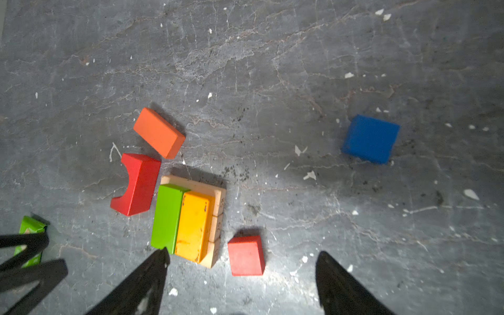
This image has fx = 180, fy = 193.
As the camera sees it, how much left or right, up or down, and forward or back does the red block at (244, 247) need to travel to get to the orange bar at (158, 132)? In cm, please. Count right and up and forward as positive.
[-9.6, +10.6, +3.3]
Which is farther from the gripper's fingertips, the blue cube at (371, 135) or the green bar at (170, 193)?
blue cube
